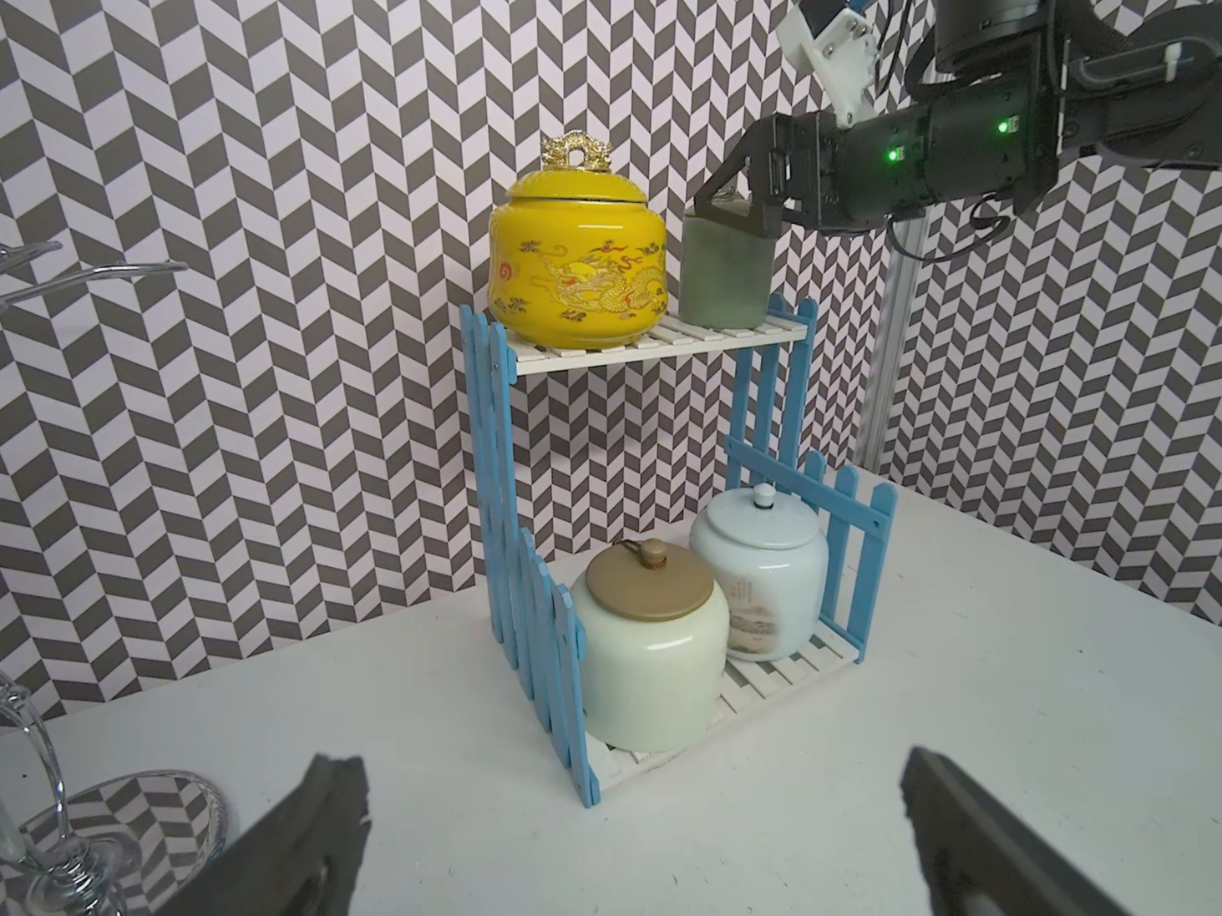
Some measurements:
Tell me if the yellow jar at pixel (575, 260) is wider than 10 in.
No
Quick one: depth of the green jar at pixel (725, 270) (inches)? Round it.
18 in
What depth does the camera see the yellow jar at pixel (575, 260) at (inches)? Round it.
14 in
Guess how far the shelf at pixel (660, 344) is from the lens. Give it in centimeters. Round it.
43 cm
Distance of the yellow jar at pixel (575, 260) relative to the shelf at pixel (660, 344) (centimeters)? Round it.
10 cm
